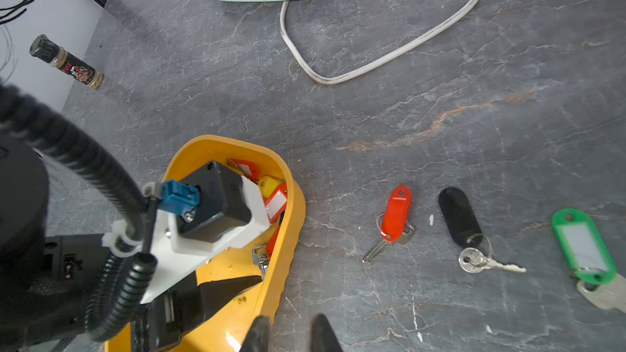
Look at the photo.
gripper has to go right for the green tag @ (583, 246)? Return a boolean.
true

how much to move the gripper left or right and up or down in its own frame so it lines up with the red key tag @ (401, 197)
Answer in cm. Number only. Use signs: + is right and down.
[9.9, 3.1]

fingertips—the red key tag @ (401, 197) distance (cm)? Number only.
17.1

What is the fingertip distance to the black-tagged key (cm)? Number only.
18.5

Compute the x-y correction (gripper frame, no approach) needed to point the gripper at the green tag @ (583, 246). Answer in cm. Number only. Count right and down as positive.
[20.6, 3.4]

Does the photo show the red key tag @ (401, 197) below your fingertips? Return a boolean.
false

